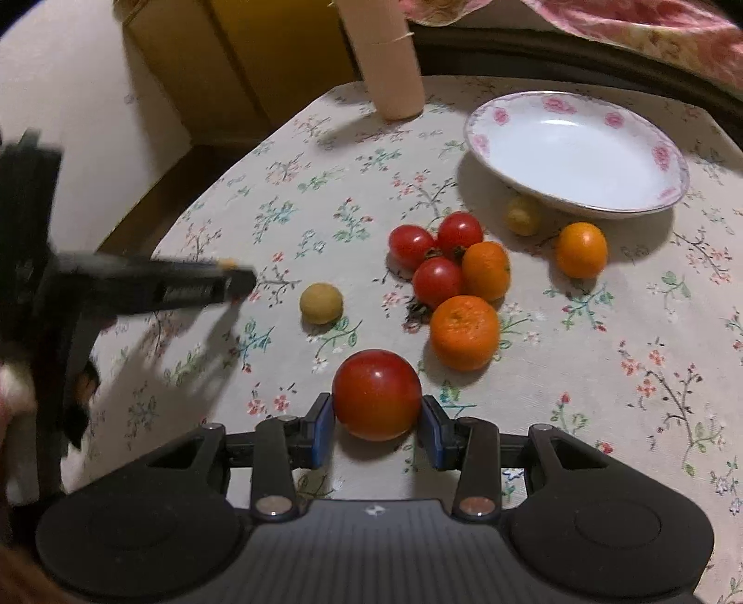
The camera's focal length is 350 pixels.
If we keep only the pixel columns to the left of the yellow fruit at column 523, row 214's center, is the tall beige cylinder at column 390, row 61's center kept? yes
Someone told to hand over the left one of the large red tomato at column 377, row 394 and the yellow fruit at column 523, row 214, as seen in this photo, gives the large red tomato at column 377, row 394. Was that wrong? no
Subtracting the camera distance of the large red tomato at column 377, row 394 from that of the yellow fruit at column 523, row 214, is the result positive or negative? positive
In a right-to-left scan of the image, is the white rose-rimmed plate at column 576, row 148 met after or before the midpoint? before
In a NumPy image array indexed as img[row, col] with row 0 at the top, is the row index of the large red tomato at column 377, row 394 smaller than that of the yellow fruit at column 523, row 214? no
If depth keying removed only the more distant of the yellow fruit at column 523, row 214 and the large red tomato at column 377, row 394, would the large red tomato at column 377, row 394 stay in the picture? yes
